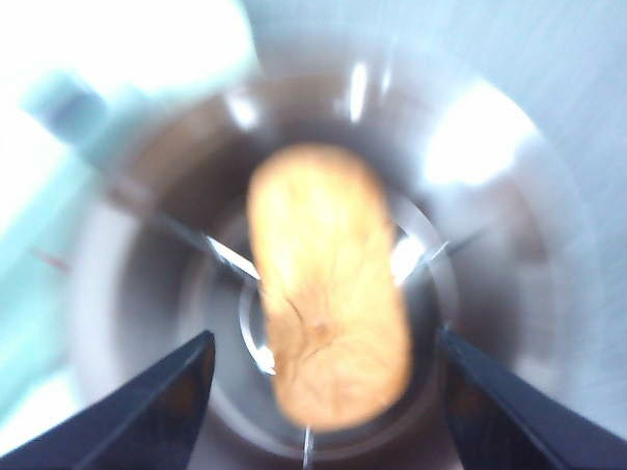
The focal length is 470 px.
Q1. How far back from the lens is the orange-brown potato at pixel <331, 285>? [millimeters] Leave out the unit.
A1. 139

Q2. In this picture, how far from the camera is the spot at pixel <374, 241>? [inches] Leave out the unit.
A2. 6

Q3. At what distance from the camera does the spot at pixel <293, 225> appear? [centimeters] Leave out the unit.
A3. 14

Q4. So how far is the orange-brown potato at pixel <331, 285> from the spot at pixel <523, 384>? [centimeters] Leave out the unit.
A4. 6

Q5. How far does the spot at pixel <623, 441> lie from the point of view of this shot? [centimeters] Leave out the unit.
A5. 7

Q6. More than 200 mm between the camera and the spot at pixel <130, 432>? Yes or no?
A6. no

